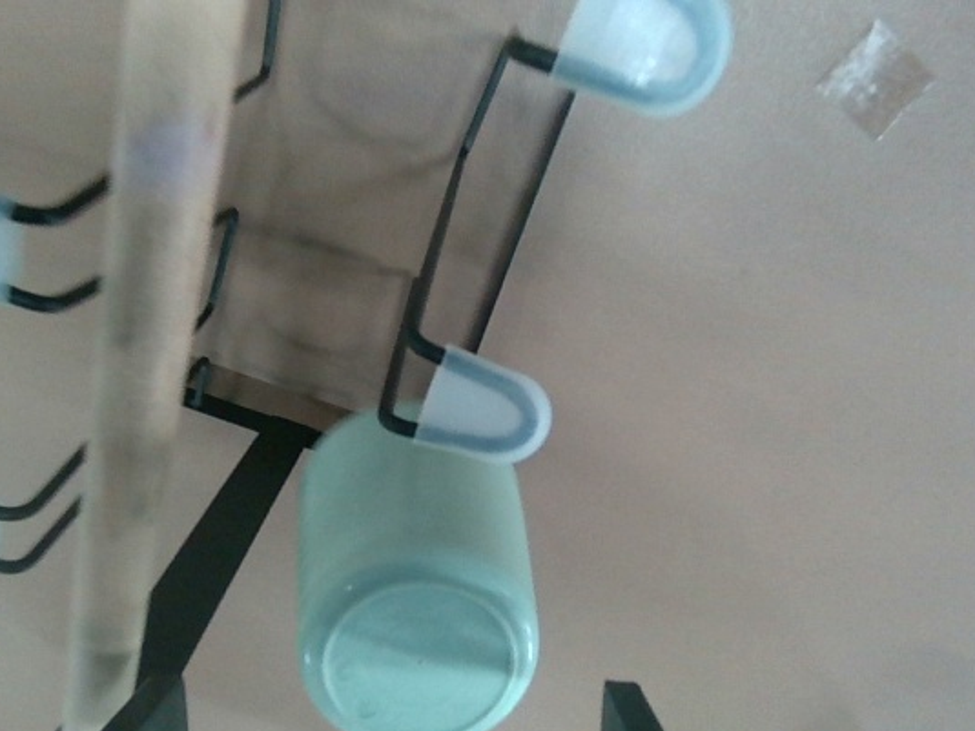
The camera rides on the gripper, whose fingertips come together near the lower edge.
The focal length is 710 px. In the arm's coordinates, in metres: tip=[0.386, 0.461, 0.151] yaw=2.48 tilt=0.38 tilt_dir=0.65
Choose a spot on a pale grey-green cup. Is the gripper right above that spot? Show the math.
Pale grey-green cup: pixel (418, 604)
Spot straight below the gripper: (407, 672)
Error right in the image ≈ 0.003 m
Error up in the image ≈ 0.017 m
Image right, in the arm's axes = (cos(yaw), sin(yaw)) = (cos(2.48), sin(2.48)) = (-0.789, 0.614)
Image up, in the arm's axes = (-sin(yaw), cos(yaw)) = (-0.614, -0.789)
Move = error right × image right + error up × image up = 0.003 × (-0.789, 0.614) + 0.017 × (-0.614, -0.789) = (-0.013, -0.012) m
Target = tip + move = (0.386, 0.461) + (-0.013, -0.012) = (0.373, 0.449) m
Distance to move = √((-0.013)² + (-0.012)²) = 0.018 m
Lined up (within 0.02 m)? 0.018 < 0.02, so yes
